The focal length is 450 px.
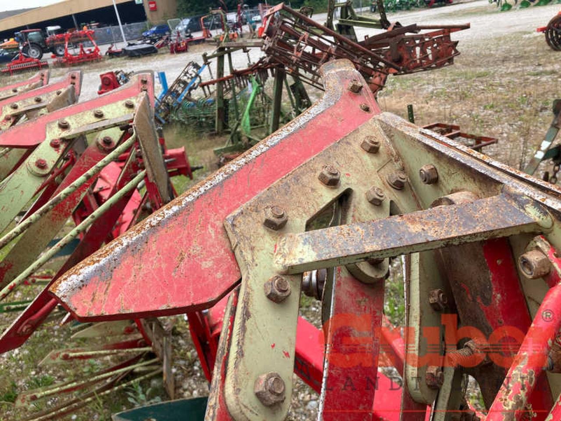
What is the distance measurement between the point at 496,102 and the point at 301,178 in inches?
304

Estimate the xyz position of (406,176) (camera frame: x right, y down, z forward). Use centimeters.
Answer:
(36, -10, 127)

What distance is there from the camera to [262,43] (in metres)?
5.74

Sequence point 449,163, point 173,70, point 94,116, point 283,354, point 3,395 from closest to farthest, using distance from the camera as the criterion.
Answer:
point 283,354
point 449,163
point 94,116
point 3,395
point 173,70

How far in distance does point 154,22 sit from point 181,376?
3284cm

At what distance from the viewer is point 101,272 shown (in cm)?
98

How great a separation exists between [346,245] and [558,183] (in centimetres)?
491

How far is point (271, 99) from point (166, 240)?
754cm

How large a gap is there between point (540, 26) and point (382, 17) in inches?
360

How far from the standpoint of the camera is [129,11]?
35.8 metres

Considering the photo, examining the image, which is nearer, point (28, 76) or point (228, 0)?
point (28, 76)

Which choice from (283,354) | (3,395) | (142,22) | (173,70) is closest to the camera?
(283,354)

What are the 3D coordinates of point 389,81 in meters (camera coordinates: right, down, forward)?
(2.62, -3.10, 10.75)

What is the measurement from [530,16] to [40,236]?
61.0ft

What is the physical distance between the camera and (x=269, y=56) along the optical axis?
5781 millimetres

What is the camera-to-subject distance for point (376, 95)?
8023 millimetres

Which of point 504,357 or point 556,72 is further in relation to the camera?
point 556,72

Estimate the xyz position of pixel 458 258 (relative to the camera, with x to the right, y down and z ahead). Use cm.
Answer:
(45, 12, 114)

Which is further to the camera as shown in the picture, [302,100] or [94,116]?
[302,100]

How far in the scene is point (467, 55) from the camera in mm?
11609

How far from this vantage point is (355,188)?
3.95ft

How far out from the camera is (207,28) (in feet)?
80.1

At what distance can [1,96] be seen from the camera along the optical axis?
3867 millimetres
